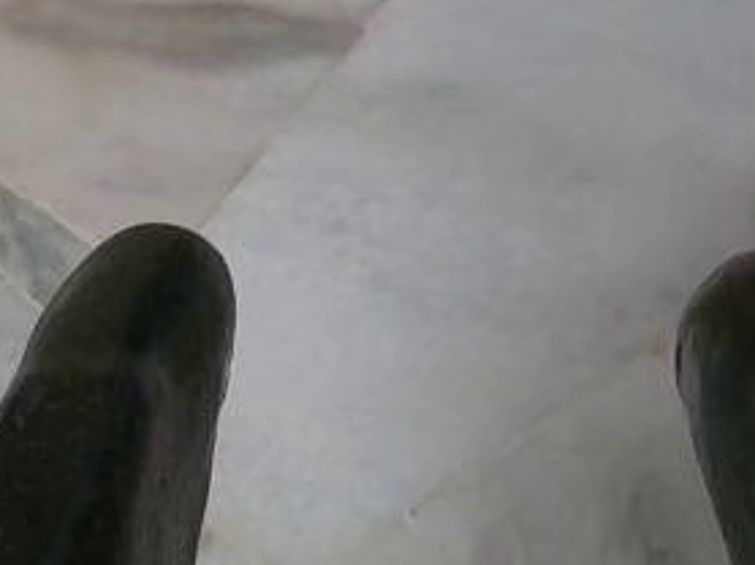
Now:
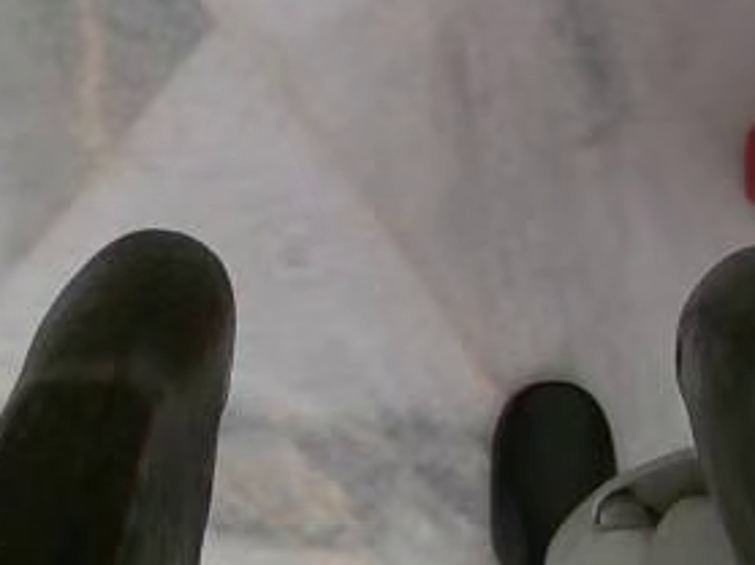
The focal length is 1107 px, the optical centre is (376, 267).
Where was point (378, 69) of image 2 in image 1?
out of view
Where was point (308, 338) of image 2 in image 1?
out of view
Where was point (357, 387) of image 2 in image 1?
out of view
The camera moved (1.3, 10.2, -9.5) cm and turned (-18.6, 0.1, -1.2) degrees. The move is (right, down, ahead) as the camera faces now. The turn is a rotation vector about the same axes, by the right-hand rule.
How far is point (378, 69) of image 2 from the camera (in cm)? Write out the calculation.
In image 1: out of view, so can't triangulate
Depth by eye: about 68.8 cm
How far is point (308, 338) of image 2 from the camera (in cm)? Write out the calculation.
In image 1: out of view, so can't triangulate
Depth by eye: about 66.6 cm
